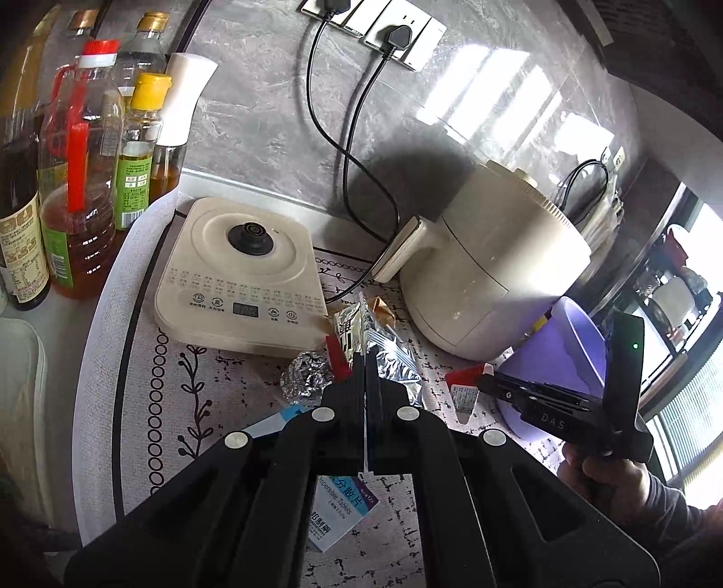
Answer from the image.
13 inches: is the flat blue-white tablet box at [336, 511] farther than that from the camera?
nope
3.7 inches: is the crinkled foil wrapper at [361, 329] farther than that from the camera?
yep
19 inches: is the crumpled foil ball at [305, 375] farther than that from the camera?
nope
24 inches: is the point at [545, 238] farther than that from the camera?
nope
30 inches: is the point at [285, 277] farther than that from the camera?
nope
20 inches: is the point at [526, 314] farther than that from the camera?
nope
